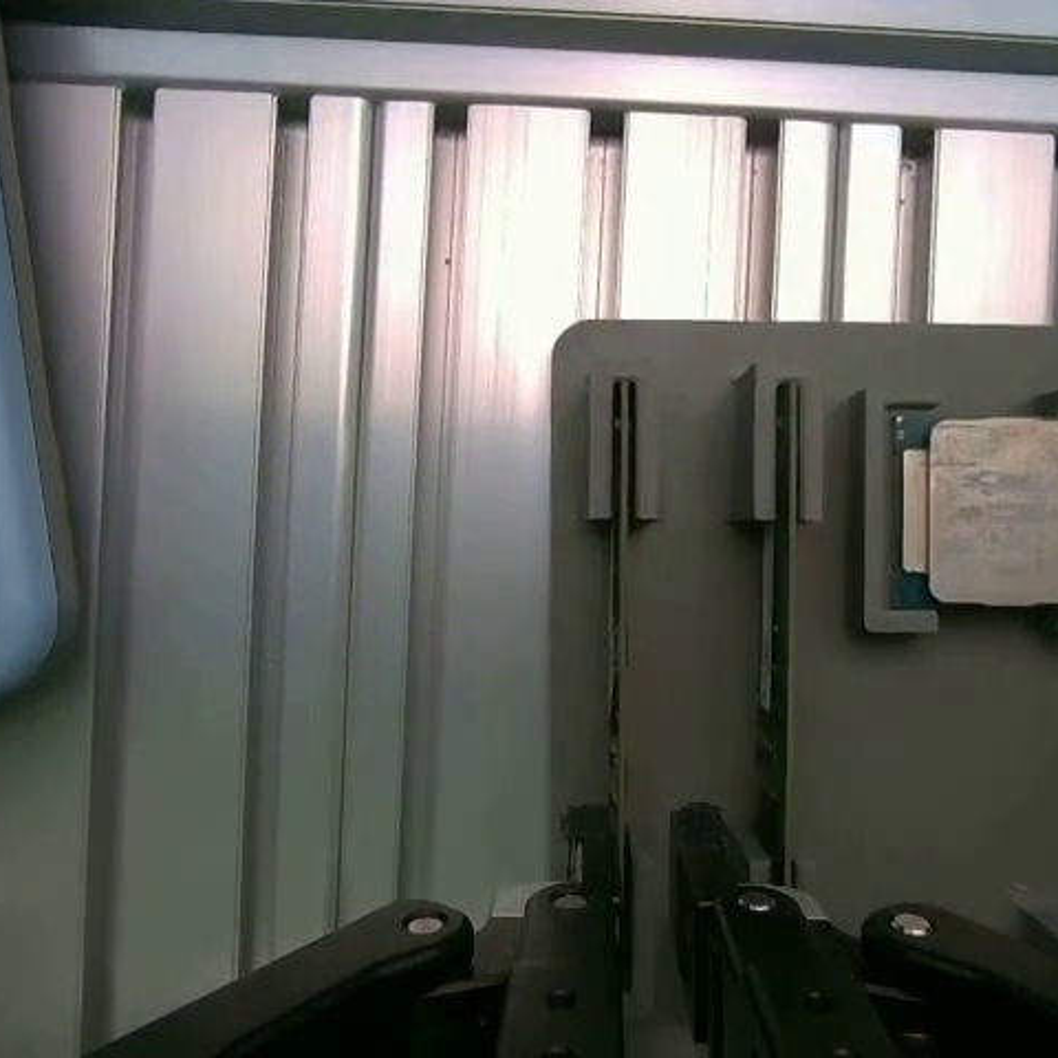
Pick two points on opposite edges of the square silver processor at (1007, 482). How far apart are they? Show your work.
True size ~ 4.3 cm
Edges: (1007, 417), (1007, 605)
Size in the image = 605 - 417 = 188 px
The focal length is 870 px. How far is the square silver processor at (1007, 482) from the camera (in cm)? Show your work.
Depth = focal length * true size / size in the image = 870 * 4.3 / 188 = 19.9 cm
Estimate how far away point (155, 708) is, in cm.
21.7
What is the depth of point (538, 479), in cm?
21.8
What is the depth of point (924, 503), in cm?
20.0
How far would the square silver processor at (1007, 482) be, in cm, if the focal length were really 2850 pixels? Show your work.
Depth = focal length * true size / size in the image = 2850 * 4.3 / 188 = 65.2 cm
